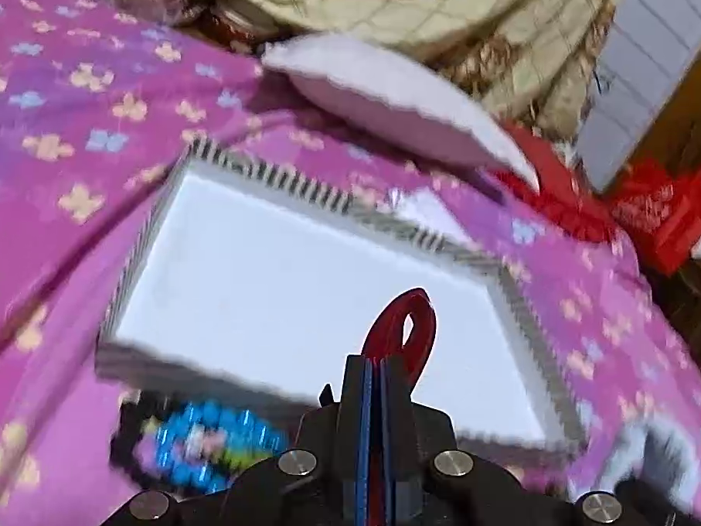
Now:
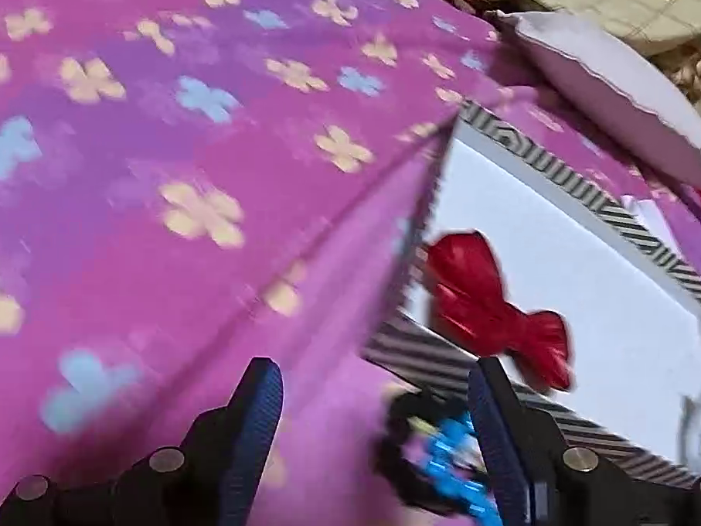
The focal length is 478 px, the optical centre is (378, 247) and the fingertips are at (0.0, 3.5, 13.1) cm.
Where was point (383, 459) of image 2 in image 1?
[119, 457]
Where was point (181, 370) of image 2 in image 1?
out of view
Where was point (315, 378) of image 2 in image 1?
[52, 397]
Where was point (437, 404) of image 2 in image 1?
[164, 404]
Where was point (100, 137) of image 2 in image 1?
out of view
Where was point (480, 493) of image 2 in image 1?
[206, 477]
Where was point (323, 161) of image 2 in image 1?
[64, 217]
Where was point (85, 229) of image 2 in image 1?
out of view
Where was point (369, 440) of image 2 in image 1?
[106, 443]
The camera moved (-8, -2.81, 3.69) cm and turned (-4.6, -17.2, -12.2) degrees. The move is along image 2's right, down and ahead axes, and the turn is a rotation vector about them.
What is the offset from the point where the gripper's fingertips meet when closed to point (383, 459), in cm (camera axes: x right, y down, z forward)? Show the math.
In image 1: (119, 457)
Lens distortion: too large to triangulate
Depth by eye ≈ 18.3 cm
Right of the camera ≈ 0.2 cm
Down from the camera ≈ 8.7 cm
Offset = (right, down, depth) − fingertips = (0.2, 8.7, 18.3) − (0.0, 3.5, 13.1) = (0.2, 5.2, 5.2) cm
If I closed now, would that point be between the fingertips? no
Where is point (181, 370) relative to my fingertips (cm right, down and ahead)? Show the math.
In image 1: out of view, so can't triangulate
Depth by eye ≈ 16.6 cm
Right of the camera ≈ -7.5 cm
Down from the camera ≈ 4.6 cm
Offset = (right, down, depth) − fingertips = (-7.5, 4.6, 16.6) − (0.0, 3.5, 13.1) = (-7.5, 1.1, 3.5) cm
If I closed now, would that point be between the fingertips? no
